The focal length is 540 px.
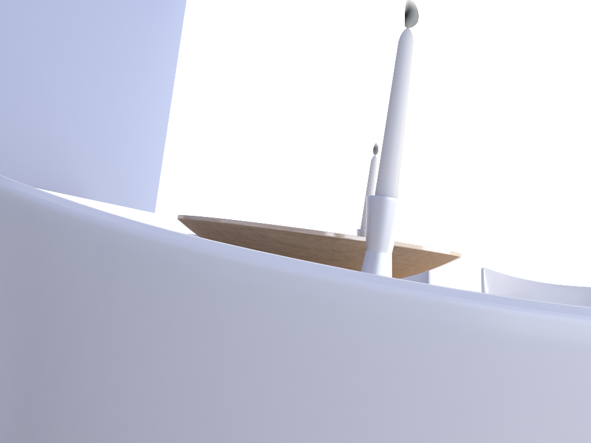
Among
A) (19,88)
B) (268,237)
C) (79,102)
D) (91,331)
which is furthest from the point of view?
(79,102)

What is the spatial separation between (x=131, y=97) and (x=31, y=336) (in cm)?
306

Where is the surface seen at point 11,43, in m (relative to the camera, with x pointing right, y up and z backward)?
(-1.05, 0.66, -1.99)

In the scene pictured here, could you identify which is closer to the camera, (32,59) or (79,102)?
(32,59)

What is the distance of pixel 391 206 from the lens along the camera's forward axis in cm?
56

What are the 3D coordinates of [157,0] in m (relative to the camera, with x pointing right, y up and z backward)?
(-0.83, 1.33, -3.22)

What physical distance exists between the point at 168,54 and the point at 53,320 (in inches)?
141

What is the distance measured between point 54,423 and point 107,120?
2.82 metres

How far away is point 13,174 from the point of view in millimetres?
2095

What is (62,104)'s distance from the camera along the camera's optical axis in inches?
93.4

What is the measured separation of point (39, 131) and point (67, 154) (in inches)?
9.7

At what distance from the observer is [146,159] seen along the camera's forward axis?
3.38 meters

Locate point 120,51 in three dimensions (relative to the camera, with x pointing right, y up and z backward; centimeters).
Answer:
(-93, 90, -284)

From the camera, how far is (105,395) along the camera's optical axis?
0.60ft

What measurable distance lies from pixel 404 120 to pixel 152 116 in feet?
9.96

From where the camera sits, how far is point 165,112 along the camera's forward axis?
360 cm

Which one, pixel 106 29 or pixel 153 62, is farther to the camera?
pixel 153 62

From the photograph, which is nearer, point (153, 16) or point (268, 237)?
point (268, 237)

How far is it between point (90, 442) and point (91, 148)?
2698 mm

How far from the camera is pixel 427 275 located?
163 cm

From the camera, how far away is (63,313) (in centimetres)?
19

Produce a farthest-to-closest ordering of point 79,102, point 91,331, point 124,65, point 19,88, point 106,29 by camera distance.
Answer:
point 124,65 > point 106,29 > point 79,102 > point 19,88 > point 91,331

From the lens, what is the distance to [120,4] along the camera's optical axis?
2781 millimetres
